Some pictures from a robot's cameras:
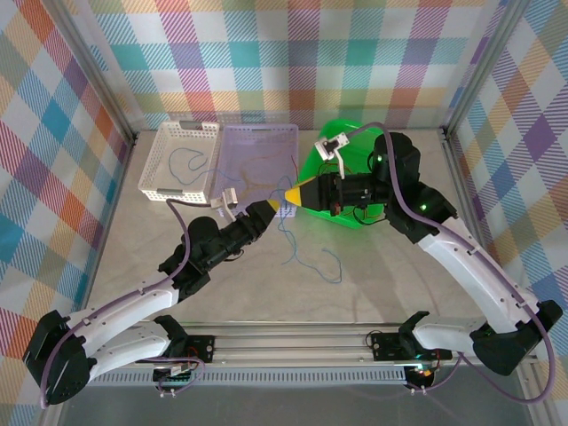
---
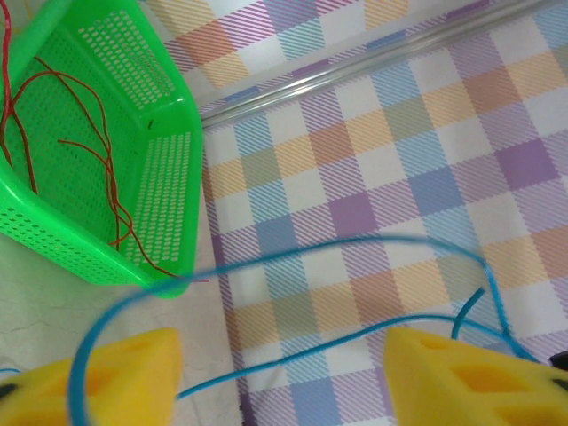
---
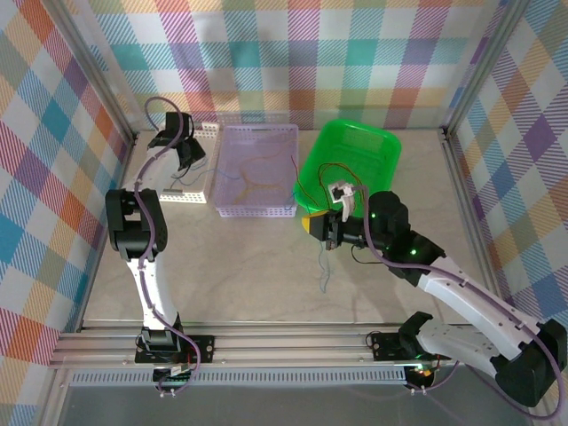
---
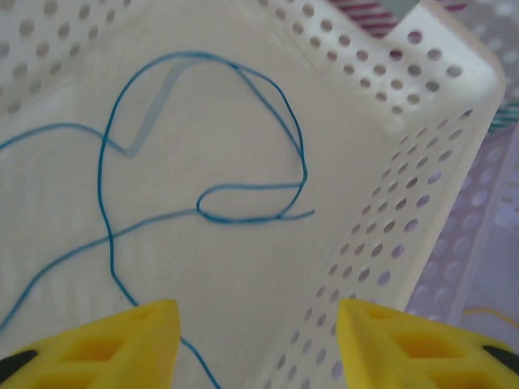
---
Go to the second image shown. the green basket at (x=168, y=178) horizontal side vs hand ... Left
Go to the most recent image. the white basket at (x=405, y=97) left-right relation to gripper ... Right
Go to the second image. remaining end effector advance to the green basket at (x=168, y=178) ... 406 millimeters
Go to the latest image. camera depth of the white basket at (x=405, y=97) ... 208 millimeters
